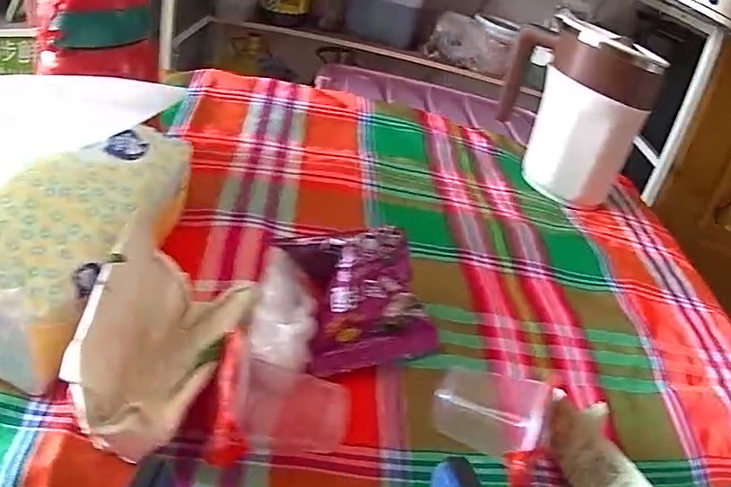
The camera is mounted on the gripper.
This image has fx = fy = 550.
will need to grip the white plastic cup near (495,415), how wide is it
In cm, please.
2.9 cm.
